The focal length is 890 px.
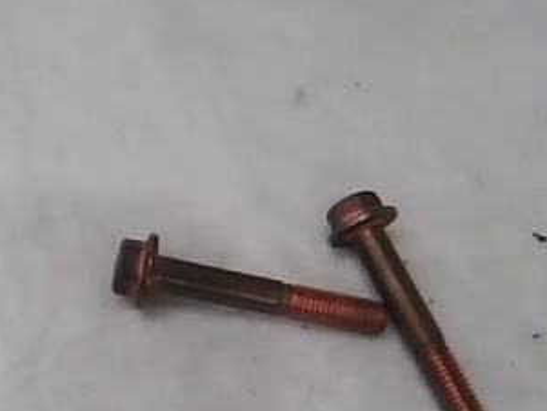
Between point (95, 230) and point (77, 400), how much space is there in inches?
1.99

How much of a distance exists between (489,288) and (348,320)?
48mm

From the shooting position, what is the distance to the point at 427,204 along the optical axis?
27.9 cm

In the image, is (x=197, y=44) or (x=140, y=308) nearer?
(x=140, y=308)

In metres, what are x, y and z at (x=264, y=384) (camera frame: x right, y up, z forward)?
(-0.002, -0.048, 0.238)

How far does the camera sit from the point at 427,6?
1.051ft

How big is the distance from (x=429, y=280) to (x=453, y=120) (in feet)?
0.194

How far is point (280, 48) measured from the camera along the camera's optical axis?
29.8 centimetres

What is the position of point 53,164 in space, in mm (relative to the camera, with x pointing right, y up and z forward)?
(-64, 12, 258)

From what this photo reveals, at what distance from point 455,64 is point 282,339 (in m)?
0.118

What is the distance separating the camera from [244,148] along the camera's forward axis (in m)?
0.275

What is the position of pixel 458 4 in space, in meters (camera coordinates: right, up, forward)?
(0.062, 0.069, 0.324)

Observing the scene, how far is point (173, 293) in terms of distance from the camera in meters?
0.237

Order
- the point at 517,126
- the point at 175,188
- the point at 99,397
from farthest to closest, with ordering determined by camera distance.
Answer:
the point at 517,126 > the point at 175,188 > the point at 99,397

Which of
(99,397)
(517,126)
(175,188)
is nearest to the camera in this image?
(99,397)

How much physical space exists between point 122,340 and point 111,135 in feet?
0.217

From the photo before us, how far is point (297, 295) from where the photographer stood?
0.243 meters

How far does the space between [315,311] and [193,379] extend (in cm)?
3.7

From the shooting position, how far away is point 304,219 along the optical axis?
0.267 meters

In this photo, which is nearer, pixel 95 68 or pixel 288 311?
pixel 288 311

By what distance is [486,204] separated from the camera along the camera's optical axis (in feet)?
0.929

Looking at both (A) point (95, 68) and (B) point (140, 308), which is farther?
(A) point (95, 68)

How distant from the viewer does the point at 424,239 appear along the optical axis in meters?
0.272
